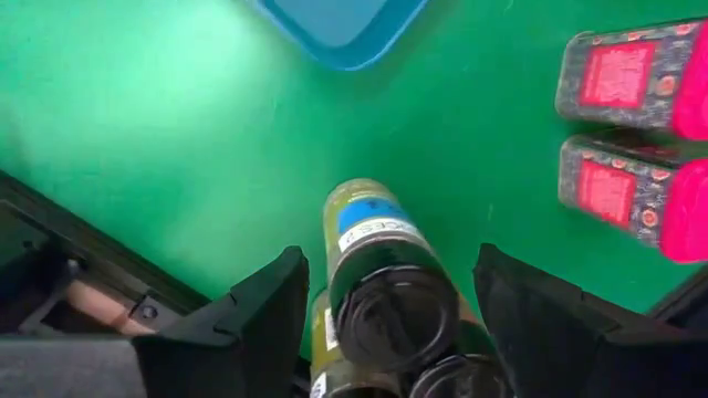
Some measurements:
The spot at x=60, y=165 appears at a camera distance of 190mm.
The camera is separated from the spot at x=325, y=111 by 197mm.
From the lens, the spot at x=467, y=342 is about 131mm away.
The estimated depth of the spot at x=668, y=149 from the camera is 163mm.
From the camera's viewpoint, the farther of the spot at x=435, y=363 and the spot at x=252, y=58 is the spot at x=252, y=58.
The camera is separated from the spot at x=595, y=123 by 213mm.
